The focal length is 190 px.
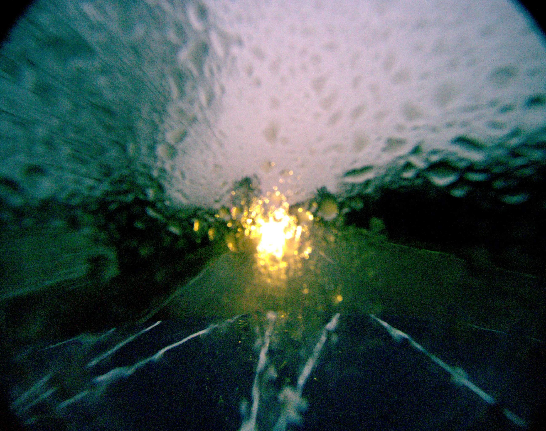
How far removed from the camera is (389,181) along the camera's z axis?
20530mm

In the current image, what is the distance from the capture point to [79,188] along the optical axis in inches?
261

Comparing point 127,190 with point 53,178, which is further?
point 127,190

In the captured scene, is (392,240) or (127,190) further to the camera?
(392,240)

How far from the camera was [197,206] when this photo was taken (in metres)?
13.9

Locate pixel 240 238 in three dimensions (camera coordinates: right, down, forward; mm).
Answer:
(-2535, 1551, 14422)

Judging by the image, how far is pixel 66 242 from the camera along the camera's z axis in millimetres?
29698

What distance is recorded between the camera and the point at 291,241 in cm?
1212

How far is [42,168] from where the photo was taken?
5583 millimetres

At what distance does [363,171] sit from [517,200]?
595 inches

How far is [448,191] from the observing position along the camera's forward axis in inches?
454

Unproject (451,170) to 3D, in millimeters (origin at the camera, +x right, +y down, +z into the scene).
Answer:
(10940, -2879, 11838)

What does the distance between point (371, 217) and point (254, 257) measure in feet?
55.2

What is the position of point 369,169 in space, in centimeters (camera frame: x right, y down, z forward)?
(1060, -536, 2130)

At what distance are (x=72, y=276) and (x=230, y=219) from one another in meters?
11.7

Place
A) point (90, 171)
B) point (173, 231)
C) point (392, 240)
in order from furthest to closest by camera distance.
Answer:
1. point (392, 240)
2. point (173, 231)
3. point (90, 171)

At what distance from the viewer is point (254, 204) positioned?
42976 millimetres

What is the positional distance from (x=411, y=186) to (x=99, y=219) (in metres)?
18.3

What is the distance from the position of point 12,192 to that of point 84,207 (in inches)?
58.6

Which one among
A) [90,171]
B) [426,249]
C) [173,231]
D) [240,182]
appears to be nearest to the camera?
[90,171]

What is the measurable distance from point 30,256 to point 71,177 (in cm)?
2395

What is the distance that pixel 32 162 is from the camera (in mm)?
5627

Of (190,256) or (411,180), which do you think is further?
(411,180)
